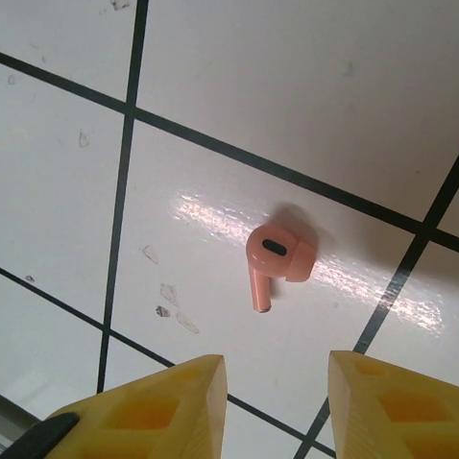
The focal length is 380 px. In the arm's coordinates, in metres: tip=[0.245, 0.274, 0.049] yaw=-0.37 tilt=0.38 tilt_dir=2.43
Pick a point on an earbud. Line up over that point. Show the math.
Earbud: at (277, 254)
Spot straight below the gripper: (314, 300)
Gap right in the picture ≈ -0.009 m
Gap up in the picture ≈ 0.019 m
Picture right, in the arm's axes = (cos(yaw), sin(yaw)) = (cos(-0.37), sin(-0.37)) = (0.932, -0.362)
Picture up, in the arm's axes = (-sin(yaw), cos(yaw)) = (0.362, 0.932)
Move = gap right × picture right + gap up × picture up = -0.009 × (0.932, -0.362) + 0.019 × (0.362, 0.932) = (-0.002, 0.021) m
Goal = tip + move = (0.245, 0.274) + (-0.002, 0.021) = (0.243, 0.295) m
Distance to move = √((-0.002)² + 0.021²) = 0.021 m
Lined up before moving (within 0.02 m)? 0.021 ≥ 0.02, so no
